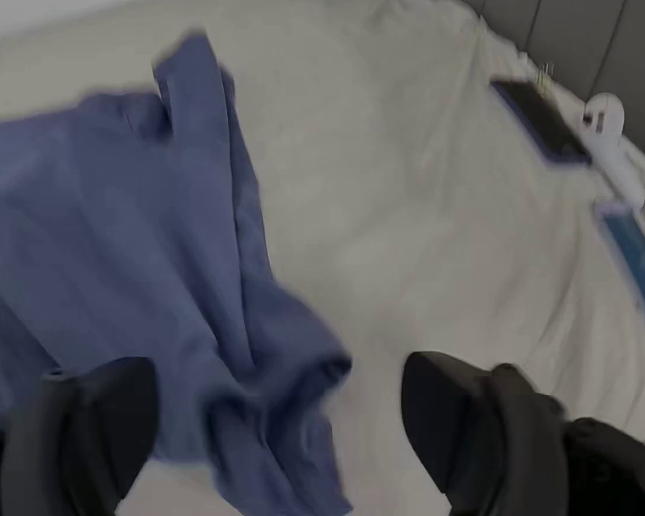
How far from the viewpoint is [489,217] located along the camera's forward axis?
25.6 cm

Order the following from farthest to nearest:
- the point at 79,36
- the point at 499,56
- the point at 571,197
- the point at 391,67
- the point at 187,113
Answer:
the point at 79,36, the point at 499,56, the point at 391,67, the point at 571,197, the point at 187,113

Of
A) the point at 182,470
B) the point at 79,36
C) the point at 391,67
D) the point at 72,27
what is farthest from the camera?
the point at 72,27

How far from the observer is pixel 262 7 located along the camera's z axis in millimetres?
517

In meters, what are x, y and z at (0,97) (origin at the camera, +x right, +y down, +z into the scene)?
(-0.497, -0.229, 0.306)

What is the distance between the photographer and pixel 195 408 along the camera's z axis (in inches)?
6.24

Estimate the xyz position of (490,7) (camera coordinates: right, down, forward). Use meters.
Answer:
(0.345, -0.460, 0.470)

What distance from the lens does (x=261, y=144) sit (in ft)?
0.916

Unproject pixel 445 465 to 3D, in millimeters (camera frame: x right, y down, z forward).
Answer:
(35, 59, 80)

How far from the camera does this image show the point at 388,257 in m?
0.229

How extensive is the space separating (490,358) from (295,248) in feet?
0.489

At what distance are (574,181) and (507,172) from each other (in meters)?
0.097

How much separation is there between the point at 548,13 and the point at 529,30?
55 mm

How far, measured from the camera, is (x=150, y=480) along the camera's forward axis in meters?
0.142

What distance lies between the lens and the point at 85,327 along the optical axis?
170mm

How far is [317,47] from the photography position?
0.399 meters

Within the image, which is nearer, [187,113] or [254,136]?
[187,113]

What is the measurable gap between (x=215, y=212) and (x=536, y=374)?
24.2cm

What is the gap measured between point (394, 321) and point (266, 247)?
0.096 m

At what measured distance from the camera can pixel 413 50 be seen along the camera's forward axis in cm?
41.2

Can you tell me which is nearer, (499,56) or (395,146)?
(395,146)

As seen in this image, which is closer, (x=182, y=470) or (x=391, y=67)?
(x=182, y=470)

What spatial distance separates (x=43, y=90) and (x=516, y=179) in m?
0.608
